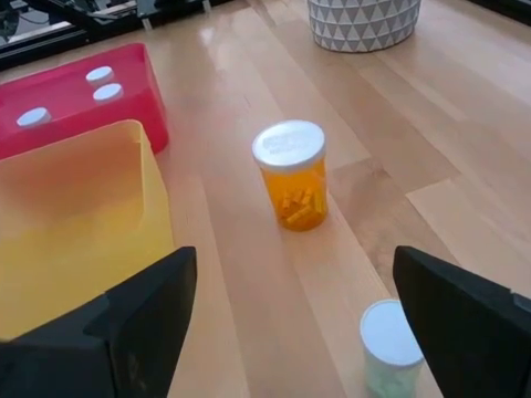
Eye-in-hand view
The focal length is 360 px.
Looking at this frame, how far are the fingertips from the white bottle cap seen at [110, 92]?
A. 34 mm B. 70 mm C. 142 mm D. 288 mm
D
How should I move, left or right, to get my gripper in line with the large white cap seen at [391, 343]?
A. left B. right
B
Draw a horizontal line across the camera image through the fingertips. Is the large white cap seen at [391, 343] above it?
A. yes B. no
B
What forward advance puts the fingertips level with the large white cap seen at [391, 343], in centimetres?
0.7 cm
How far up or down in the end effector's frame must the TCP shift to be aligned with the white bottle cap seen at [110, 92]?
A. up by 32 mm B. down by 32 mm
A
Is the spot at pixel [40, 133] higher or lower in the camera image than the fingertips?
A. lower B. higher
B
